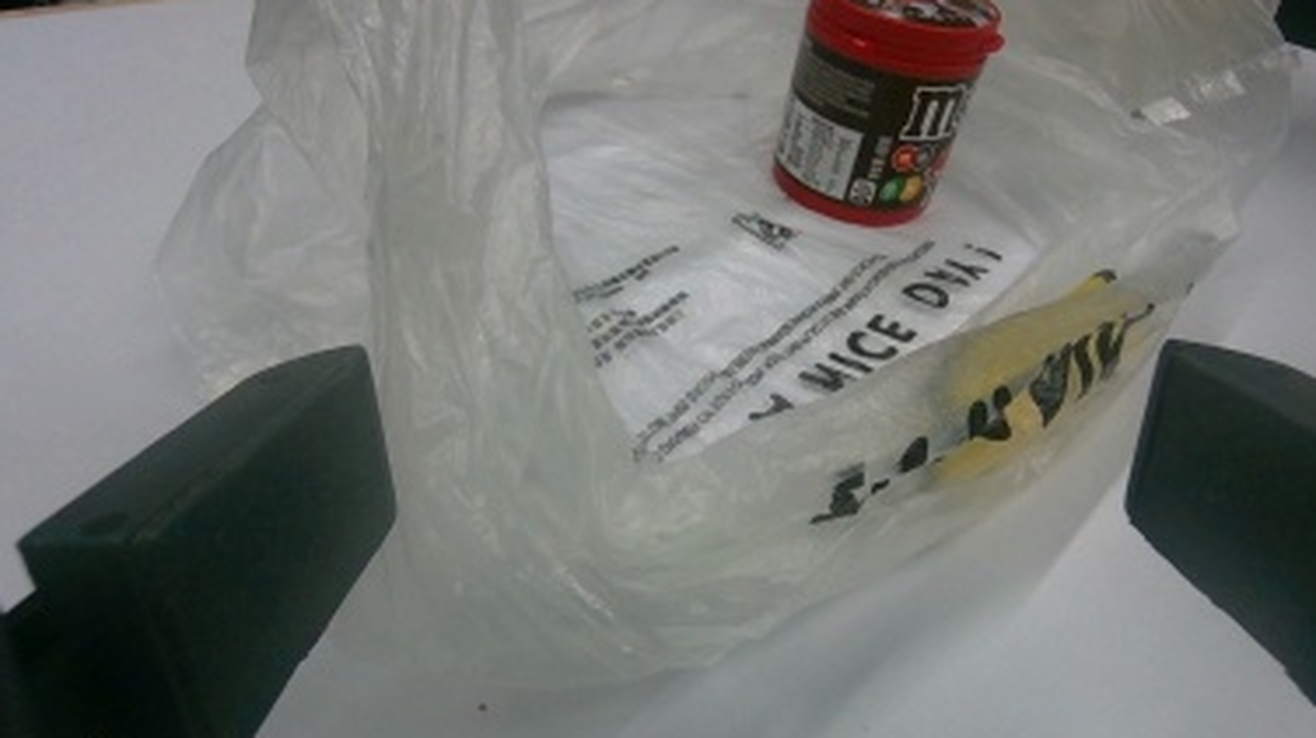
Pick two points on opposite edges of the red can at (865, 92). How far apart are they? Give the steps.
Actual size ≈ 6.1 cm
Endpoints: (792, 76), (963, 114)
Apparent size = √((963 - 792)² + (114 - 76)²) = 175 px
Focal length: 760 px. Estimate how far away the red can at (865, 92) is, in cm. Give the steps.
Depth = focal length · actual size / apparent size = 760 · 6.1 / 175 = 26.5 cm
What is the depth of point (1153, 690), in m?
0.169
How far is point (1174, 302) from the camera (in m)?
0.224
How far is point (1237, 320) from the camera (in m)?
0.285
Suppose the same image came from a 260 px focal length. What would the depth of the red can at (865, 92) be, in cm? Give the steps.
Depth = focal length · actual size / apparent size = 260 · 6.1 / 175 = 9.1 cm
